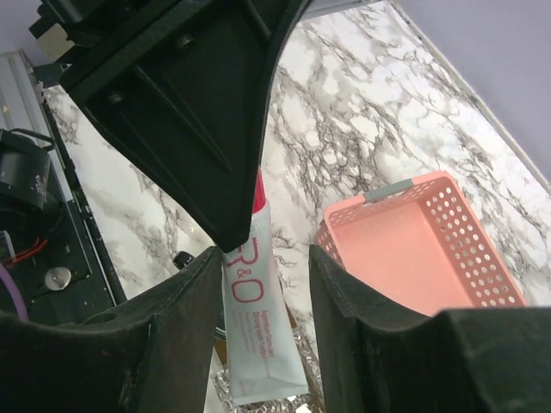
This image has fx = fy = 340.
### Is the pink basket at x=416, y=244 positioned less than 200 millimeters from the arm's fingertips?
No

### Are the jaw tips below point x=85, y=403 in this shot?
No

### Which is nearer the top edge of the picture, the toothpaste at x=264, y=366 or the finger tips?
The finger tips

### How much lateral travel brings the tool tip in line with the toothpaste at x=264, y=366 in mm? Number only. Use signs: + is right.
-2

